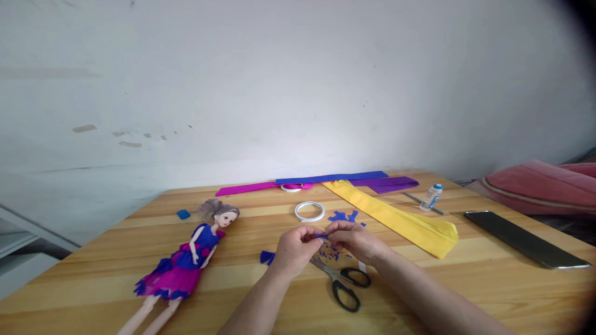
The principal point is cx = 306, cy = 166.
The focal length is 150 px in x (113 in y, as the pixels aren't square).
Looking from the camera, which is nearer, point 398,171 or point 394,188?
point 394,188

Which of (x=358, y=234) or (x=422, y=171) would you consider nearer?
(x=358, y=234)

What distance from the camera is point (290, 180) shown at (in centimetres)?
63.2

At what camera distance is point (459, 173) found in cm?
88.3

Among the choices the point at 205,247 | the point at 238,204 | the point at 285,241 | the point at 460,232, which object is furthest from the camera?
the point at 238,204

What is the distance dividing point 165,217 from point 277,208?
349 mm

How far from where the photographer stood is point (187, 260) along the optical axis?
0.29 m

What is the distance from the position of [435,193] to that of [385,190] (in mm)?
163

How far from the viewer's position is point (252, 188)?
609 mm

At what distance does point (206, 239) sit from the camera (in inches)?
13.35

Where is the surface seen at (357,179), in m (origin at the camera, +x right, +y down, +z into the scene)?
(0.223, 0.077, 0.638)

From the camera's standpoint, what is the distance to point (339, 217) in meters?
0.44

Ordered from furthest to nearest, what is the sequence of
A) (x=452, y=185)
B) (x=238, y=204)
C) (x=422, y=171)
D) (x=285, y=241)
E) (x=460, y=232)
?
(x=422, y=171) → (x=452, y=185) → (x=238, y=204) → (x=460, y=232) → (x=285, y=241)

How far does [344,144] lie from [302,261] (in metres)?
0.55

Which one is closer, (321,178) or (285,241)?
(285,241)

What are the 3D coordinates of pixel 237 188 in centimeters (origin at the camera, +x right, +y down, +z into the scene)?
(-28.7, 12.3, 61.5)

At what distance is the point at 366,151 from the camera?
26.14 inches

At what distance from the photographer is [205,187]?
25.69 inches

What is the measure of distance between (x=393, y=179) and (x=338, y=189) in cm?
25.0

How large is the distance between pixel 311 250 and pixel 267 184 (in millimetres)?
414

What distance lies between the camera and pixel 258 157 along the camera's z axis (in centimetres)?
62.4

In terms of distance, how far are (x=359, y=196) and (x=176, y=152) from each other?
2.398 ft

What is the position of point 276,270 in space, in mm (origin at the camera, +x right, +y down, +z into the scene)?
(-46, 214, 227)
